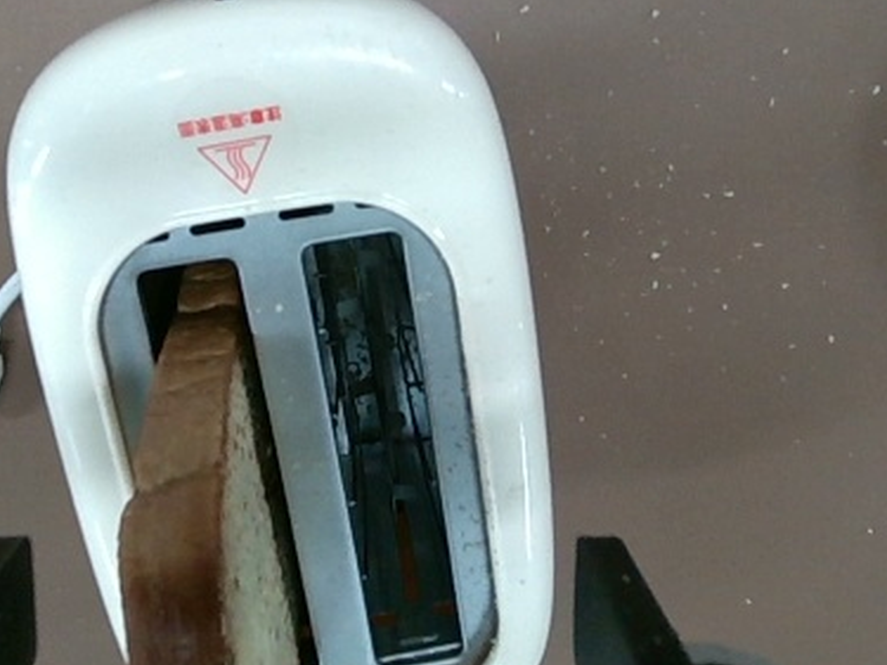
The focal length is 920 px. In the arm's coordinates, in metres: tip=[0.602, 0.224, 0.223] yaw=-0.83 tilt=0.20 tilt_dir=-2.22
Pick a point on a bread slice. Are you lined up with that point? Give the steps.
Bread slice: pixel (206, 590)
Where the gripper would land: (313, 371)
Offset right in the image ≈ -0.019 m
Offset up in the image ≈ -0.011 m
Image right, in the arm's axes = (cos(yaw), sin(yaw)) = (cos(-0.83), sin(-0.83)) = (0.675, -0.738)
Image up, in the arm's axes = (-sin(yaw), cos(yaw)) = (0.738, 0.675)
Move = offset right × image right + offset up × image up = -0.019 × (0.675, -0.738) + (-0.011) × (0.738, 0.675) = (-0.021, 0.007) m
Goal = tip + move = (0.602, 0.224) + (-0.021, 0.007) = (0.581, 0.231) m
Distance to move = √((-0.021)² + 0.007²) = 0.022 m
Lined up (within 0.02 m)? 0.022 ≥ 0.02, so no
